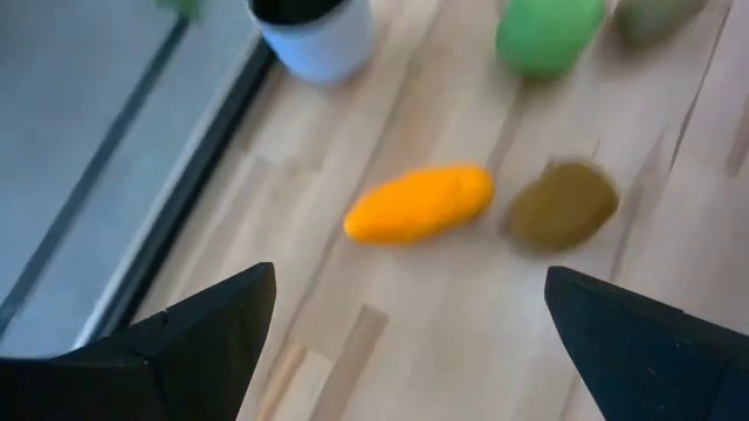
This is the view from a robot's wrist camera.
Question: How far in front of the end effector tip, along its axis, is the brown kiwi located at (562,207) in centimeters? Round it.
Answer: 14 cm in the pointing direction.

Question: How much lateral travel brings the tool tip in line with the brown kiwi located at (562,207) in centimeters? Round it.
Answer: My estimate is 11 cm right.

